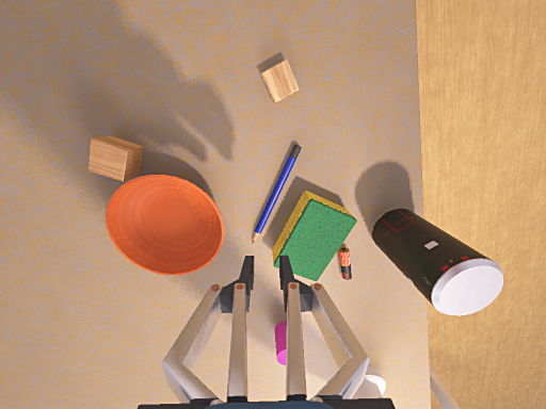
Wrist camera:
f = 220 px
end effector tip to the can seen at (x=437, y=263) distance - 16.1 cm.
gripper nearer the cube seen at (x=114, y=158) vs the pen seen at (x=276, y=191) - The pen.
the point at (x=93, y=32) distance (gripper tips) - 27.0 cm.
